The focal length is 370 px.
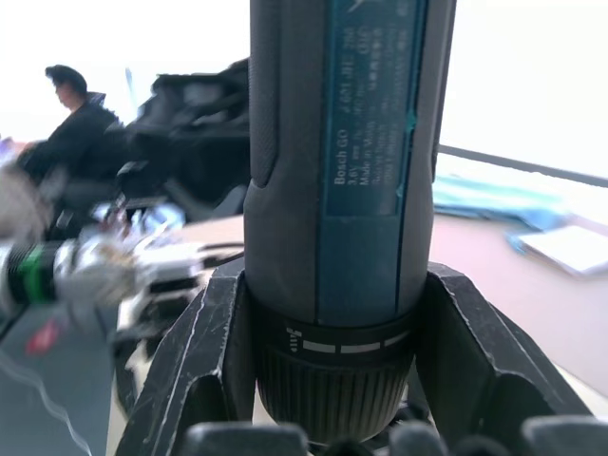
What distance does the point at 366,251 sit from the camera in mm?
64

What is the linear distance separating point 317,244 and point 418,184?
0.020 metres

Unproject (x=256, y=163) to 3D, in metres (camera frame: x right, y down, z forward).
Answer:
(-0.009, -0.012, 0.068)

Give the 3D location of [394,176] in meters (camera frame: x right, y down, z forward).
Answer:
(0.015, -0.009, 0.062)

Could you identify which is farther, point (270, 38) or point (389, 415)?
point (389, 415)

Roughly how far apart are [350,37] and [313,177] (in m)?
0.022

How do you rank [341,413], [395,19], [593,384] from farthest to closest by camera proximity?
[593,384] → [341,413] → [395,19]

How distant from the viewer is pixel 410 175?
0.063 m

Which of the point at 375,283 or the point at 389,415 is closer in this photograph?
the point at 375,283

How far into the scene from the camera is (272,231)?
67 mm

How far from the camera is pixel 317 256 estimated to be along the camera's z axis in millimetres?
65

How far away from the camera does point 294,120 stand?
6.1 cm

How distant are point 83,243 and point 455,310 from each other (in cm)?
34.5

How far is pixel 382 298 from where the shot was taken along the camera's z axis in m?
0.068

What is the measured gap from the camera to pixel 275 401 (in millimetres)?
83

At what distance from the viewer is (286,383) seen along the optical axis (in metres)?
0.078

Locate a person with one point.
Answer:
(76, 123)

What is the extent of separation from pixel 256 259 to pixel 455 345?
39 millimetres
